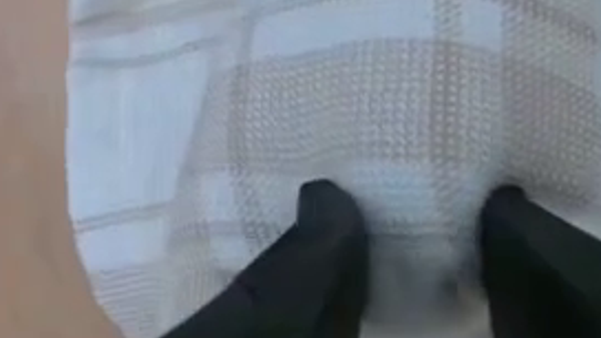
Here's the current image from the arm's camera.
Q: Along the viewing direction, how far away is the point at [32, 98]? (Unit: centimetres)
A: 19.0
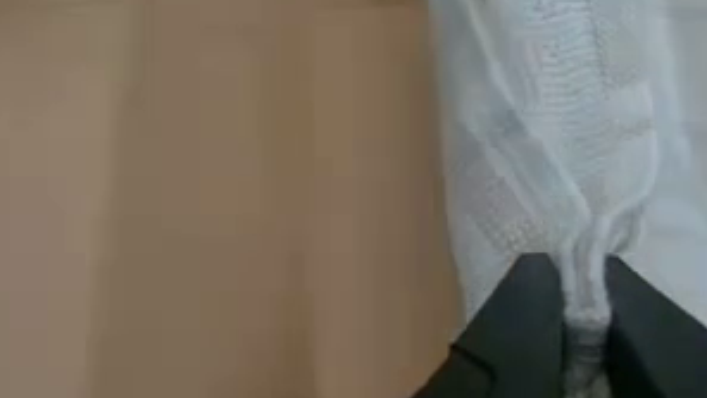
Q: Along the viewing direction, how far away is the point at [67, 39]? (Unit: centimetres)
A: 21.8
